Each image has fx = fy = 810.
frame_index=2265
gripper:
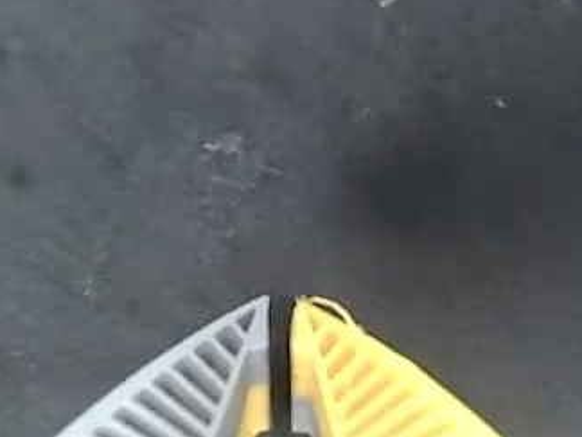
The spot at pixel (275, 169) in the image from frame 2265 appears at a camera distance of 14.2 centimeters.
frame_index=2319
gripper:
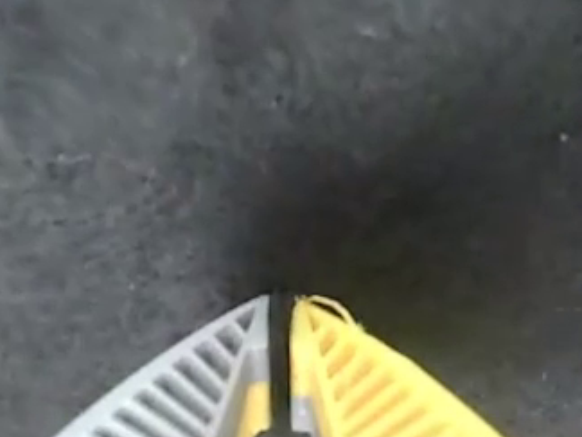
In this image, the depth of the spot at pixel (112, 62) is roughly 9.2 centimeters.
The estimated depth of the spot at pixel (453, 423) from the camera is 9.6 centimeters.
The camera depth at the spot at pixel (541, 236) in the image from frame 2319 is 10.8 centimeters.
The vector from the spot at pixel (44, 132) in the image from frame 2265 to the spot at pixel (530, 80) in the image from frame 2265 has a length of 8.2 centimeters.
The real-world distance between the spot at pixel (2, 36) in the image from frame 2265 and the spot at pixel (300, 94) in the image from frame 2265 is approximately 4.8 centimeters.
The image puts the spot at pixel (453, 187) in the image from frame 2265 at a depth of 14.4 centimeters.
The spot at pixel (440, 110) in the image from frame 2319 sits 9.7 centimeters from the camera.
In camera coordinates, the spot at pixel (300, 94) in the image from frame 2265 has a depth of 13.6 centimeters.
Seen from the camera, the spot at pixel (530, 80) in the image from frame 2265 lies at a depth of 13.4 centimeters.
